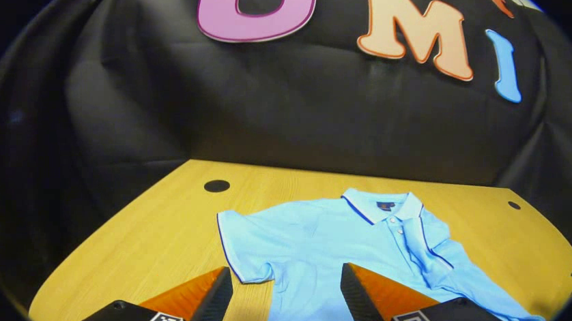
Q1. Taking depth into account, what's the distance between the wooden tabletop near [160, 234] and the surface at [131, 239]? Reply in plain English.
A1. Straight-line distance, the wooden tabletop near [160, 234] to the surface at [131, 239]: 48 mm.

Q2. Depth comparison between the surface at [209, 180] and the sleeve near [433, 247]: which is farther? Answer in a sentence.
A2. Between the surface at [209, 180] and the sleeve near [433, 247], the one lying at greater depth is the surface at [209, 180].

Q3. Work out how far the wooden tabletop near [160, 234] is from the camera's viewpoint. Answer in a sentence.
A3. From the viewpoint of this photo, the wooden tabletop near [160, 234] is 268 mm away.

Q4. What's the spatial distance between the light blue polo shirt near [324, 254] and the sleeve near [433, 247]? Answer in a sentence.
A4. Going straight from the light blue polo shirt near [324, 254] to the sleeve near [433, 247] covers 179 mm.

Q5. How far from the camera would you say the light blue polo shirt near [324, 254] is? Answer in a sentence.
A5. The light blue polo shirt near [324, 254] sits 265 mm from the camera.

